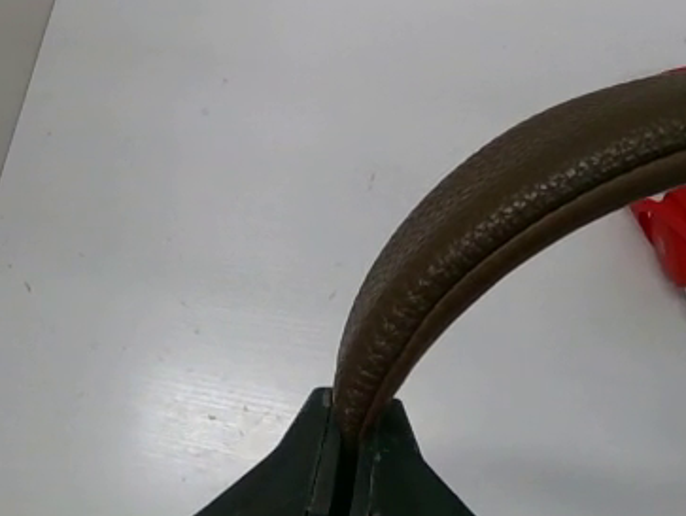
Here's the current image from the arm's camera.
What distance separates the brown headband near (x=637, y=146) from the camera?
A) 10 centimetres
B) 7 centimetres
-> A
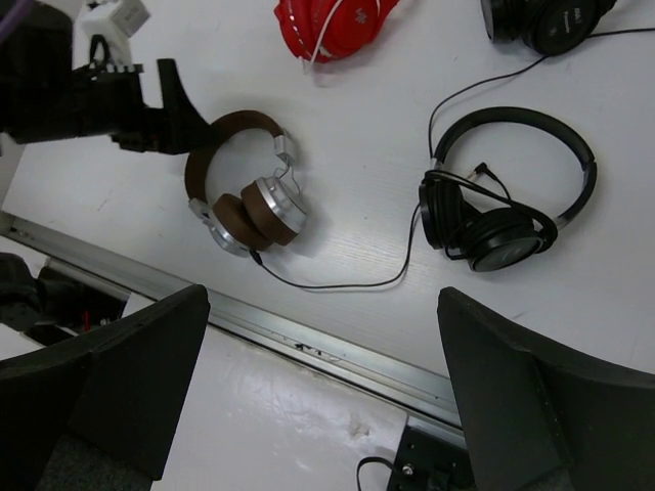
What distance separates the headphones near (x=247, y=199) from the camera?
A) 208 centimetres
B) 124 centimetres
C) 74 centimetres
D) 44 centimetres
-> D
